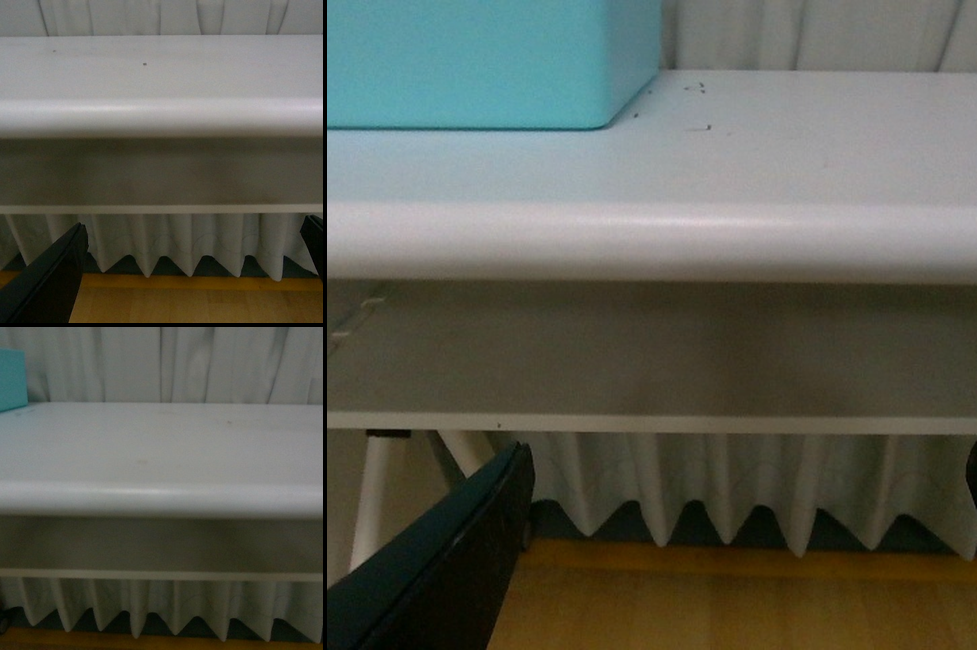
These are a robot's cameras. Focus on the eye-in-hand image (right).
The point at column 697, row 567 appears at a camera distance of 848 millimeters.
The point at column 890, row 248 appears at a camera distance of 178 millimeters.
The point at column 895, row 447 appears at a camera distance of 793 millimeters.
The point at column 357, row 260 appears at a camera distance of 193 millimeters.
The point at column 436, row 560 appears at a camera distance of 71 millimeters.
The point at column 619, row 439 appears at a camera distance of 854 millimeters.
